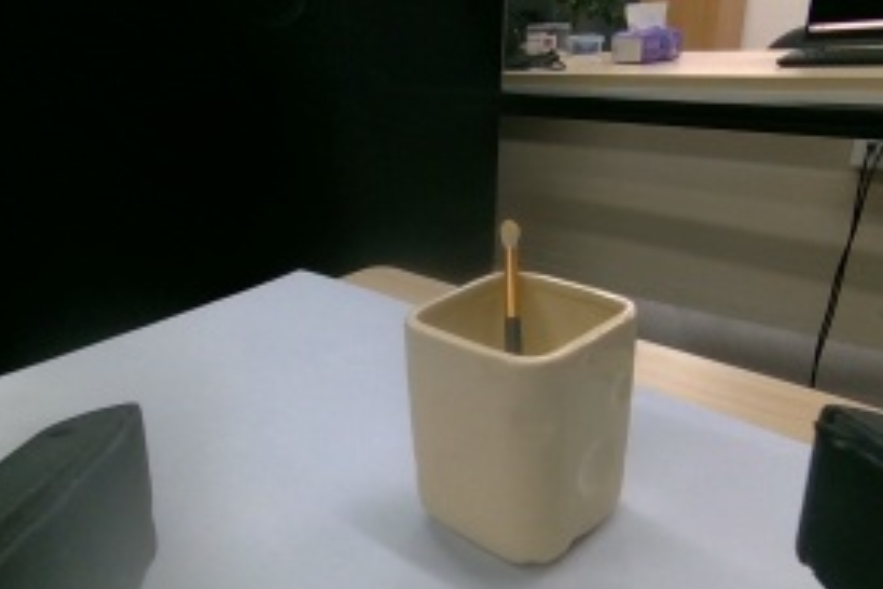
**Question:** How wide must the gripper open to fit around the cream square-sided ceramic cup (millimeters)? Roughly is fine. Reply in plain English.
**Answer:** About 98 mm, judging by the image.

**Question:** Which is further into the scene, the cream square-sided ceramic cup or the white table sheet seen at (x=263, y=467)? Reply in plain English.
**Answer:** It would be the white table sheet.

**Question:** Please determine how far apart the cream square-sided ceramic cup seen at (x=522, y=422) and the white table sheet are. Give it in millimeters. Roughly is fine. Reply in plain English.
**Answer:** roughly 189 mm

